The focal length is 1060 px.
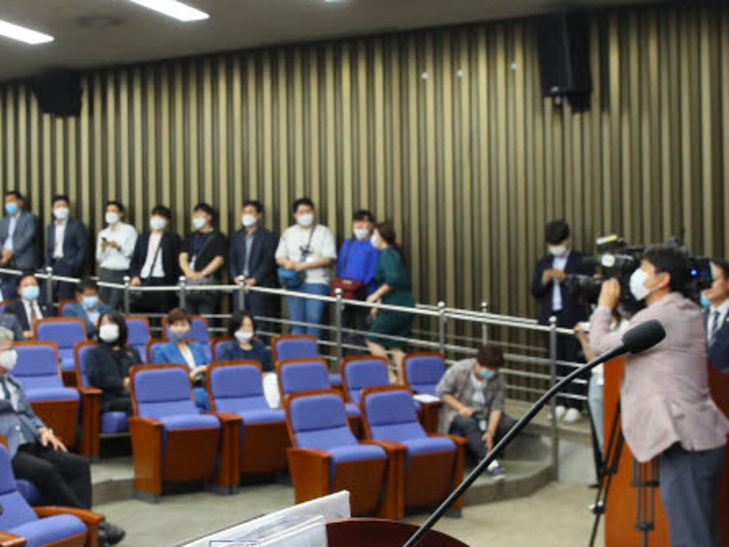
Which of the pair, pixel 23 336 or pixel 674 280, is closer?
pixel 674 280

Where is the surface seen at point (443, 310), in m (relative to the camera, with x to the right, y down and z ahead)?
(0.58, 0.28, 7.97)

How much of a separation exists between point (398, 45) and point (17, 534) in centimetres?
735

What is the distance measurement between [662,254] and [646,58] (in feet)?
19.1

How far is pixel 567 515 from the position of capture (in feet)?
20.7

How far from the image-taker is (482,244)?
986cm

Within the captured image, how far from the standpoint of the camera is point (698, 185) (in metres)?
8.99

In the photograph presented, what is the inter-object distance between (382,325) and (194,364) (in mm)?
1916

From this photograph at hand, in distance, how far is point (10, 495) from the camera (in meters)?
4.14

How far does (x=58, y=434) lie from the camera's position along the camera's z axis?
6090 mm

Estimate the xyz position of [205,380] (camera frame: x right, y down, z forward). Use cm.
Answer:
(-99, 67, 654)

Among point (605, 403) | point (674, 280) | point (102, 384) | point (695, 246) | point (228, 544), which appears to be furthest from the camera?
point (695, 246)

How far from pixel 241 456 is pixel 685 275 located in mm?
3185

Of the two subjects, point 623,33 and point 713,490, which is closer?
point 713,490

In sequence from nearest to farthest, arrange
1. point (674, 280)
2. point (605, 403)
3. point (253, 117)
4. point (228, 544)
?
point (228, 544) → point (674, 280) → point (605, 403) → point (253, 117)

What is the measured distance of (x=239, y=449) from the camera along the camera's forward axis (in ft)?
20.2

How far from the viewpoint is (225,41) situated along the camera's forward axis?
1047 centimetres

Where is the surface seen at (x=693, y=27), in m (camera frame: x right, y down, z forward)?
(2.68, -2.00, 9.01)

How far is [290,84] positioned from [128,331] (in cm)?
380

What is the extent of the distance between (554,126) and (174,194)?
13.7 ft

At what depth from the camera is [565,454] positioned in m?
7.42

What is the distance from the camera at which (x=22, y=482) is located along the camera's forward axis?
4.33m

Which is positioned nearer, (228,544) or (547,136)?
(228,544)
